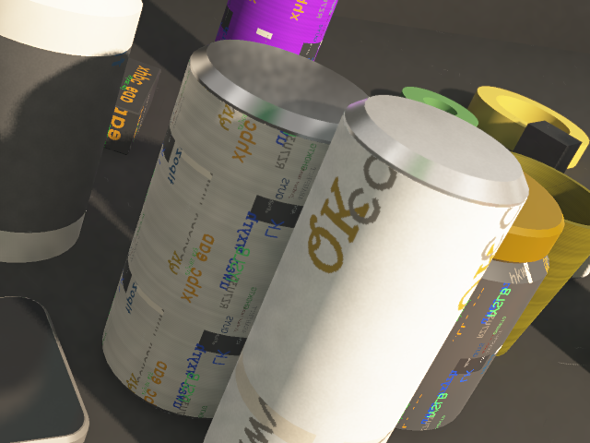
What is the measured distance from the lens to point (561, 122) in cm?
76.1

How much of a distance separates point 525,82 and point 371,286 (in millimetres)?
839

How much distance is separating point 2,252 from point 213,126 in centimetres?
13.3

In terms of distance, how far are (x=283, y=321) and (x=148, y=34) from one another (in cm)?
44.9

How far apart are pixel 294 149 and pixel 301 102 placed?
0.02 m

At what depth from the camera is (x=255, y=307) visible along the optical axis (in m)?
0.26

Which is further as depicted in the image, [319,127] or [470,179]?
[319,127]

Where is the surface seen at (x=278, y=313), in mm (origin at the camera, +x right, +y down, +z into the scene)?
(-5, 26, 220)

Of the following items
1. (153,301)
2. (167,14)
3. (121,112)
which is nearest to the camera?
(153,301)

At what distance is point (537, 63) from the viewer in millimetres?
1112

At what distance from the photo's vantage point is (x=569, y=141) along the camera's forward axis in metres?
0.65

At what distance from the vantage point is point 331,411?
21.8cm

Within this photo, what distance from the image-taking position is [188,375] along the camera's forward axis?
10.47 inches

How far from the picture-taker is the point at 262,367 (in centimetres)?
22.6

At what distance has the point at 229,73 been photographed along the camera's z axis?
0.765 feet

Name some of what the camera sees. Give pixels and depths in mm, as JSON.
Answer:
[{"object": "can", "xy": [218, 219], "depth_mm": 239}]

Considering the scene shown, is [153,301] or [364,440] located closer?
[364,440]

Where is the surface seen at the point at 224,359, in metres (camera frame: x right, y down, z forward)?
(-0.024, 0.046, 0.264)
